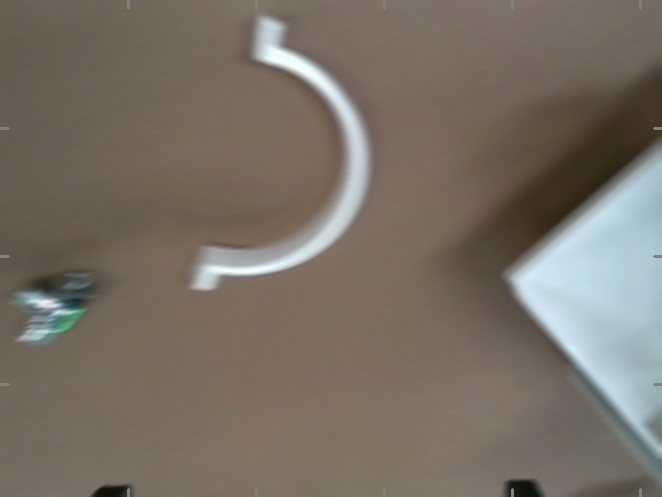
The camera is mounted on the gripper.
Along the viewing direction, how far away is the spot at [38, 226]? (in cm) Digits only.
43.5
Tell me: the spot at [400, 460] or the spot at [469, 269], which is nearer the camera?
spot at [469, 269]
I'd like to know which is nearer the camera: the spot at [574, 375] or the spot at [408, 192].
spot at [408, 192]
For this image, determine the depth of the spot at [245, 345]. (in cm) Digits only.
51.3
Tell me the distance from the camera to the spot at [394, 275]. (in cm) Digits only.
50.9
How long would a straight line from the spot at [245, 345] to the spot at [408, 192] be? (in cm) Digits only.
18.1
